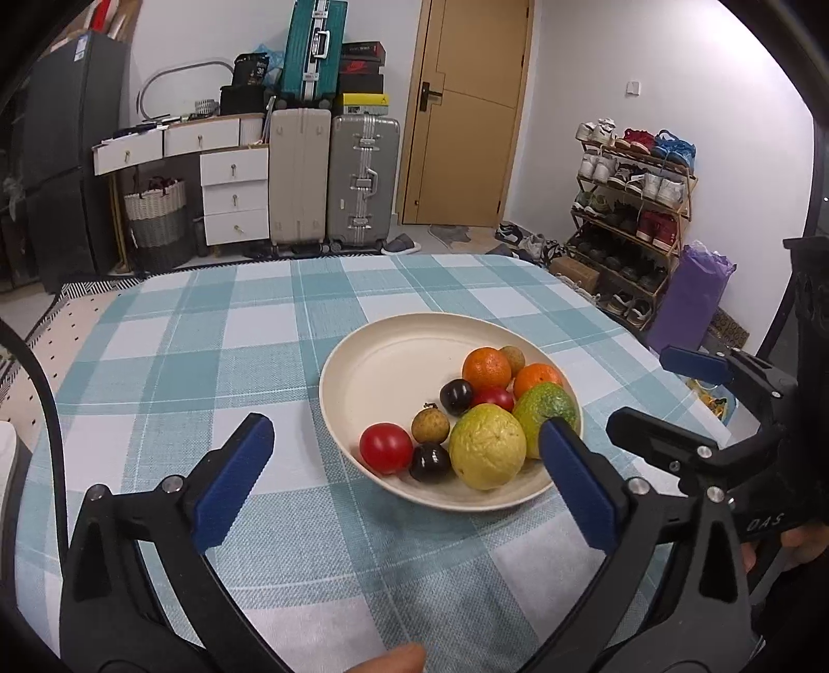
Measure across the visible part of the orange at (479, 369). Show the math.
Physical size: about 3.7 cm
Opposite edges: (462, 371), (510, 366)
Size in the image = sqrt((510 - 462)^2 + (371 - 366)^2) = 48 px
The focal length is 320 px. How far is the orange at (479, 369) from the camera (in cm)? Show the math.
Distance from the camera = focal length * physical size / size in the image = 320 * 3.7 / 48 = 24.7 cm
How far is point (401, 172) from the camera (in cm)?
200.5
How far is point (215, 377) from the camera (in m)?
0.232
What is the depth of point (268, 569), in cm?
12.0
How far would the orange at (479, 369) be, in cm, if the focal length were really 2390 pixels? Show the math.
Distance from the camera = focal length * physical size / size in the image = 2390 * 3.7 / 48 = 184.2 cm
